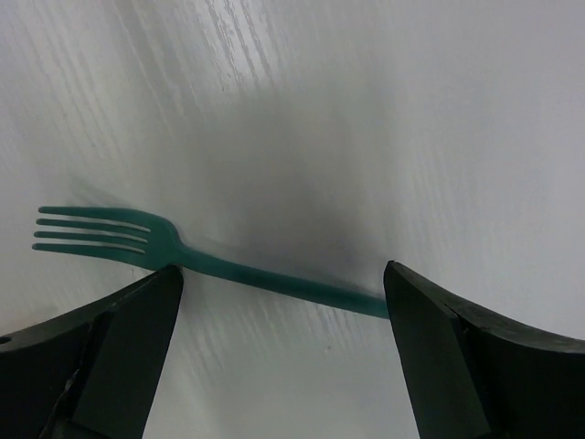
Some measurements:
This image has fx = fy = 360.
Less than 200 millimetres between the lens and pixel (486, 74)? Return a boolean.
True
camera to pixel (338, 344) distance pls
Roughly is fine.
Roughly 17 centimetres.
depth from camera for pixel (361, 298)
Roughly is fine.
Roughly 16 centimetres.
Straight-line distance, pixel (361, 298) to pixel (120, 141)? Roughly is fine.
Roughly 12 centimetres.
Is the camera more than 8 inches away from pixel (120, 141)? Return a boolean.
False
